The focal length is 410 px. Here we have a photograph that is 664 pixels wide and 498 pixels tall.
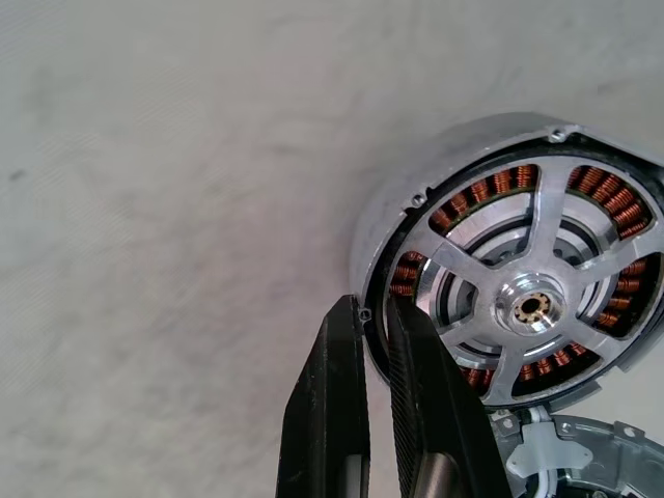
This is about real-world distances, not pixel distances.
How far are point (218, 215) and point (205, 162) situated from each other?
0.01 m

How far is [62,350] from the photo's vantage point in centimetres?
11.1

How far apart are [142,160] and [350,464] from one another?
0.295 feet

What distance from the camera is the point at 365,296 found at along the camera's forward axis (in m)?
0.10

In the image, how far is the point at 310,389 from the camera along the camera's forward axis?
0.232ft

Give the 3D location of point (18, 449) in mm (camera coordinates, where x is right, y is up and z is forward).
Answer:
(-85, -56, 113)

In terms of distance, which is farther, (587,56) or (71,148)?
(587,56)

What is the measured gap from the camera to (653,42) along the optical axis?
15.2 cm

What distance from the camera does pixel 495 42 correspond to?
0.13 m

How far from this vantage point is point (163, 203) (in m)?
0.11

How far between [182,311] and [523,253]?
93 mm

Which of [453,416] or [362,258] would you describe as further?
[362,258]

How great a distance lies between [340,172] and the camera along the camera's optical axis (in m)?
0.12

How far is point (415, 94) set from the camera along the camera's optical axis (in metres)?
0.13

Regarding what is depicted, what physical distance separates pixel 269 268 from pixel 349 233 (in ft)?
0.09

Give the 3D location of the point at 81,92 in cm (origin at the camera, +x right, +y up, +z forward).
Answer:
(-6.0, 3.9, 10.0)

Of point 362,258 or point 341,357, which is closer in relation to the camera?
point 341,357

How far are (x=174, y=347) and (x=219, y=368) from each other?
15mm

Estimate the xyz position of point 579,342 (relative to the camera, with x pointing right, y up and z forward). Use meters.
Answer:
(0.067, -0.025, 0.107)

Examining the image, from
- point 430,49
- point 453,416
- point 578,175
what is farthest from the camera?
point 430,49

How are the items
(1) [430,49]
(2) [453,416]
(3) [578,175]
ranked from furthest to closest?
(1) [430,49], (3) [578,175], (2) [453,416]

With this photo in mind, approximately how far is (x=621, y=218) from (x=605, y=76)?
0.08 m

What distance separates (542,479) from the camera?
0.348 feet
